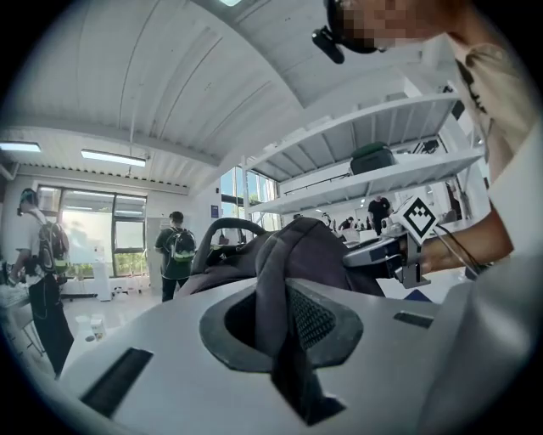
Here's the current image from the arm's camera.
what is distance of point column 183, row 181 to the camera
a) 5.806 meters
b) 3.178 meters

b)

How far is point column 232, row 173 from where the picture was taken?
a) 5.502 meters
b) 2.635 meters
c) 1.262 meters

a)

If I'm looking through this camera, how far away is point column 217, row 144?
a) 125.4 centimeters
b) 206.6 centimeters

b)

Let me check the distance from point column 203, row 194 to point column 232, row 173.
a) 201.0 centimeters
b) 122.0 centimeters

a)

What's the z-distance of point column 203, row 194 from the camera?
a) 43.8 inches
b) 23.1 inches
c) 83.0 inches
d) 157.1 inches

d)

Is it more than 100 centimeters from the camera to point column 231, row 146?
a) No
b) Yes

b)

